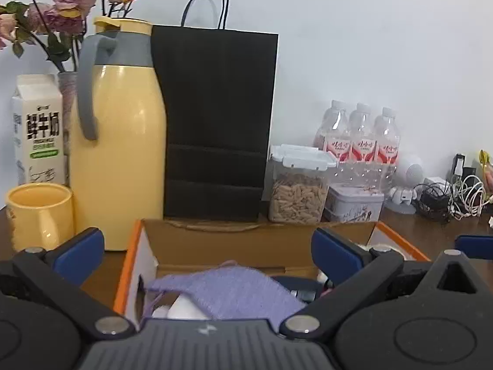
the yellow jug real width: 13cm
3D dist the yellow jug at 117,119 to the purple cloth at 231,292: 24cm
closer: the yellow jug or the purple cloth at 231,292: The purple cloth
